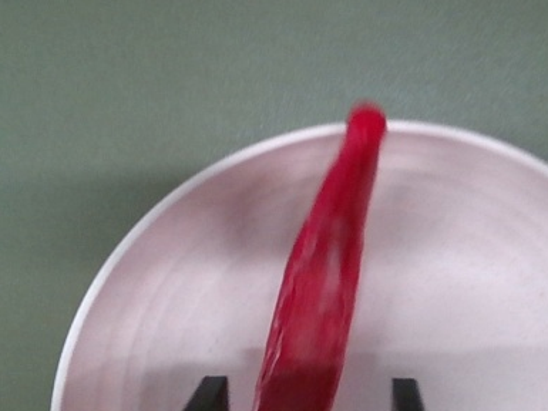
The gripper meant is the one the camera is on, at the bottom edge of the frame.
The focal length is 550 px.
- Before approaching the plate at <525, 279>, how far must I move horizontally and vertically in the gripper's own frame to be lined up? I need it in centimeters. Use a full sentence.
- In the end effector's frame, pointing the fingers straight at the plate at <525, 279> calls for a shift of 7.0 cm to the right and 3.5 cm up.
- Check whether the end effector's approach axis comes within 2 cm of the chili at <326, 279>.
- No
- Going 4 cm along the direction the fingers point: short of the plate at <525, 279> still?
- No
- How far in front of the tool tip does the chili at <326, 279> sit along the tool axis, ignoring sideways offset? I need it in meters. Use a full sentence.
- Ignoring sideways offset, the chili at <326, 279> is ahead of the fingertips along the gripper's pointing direction by 0.007 m.
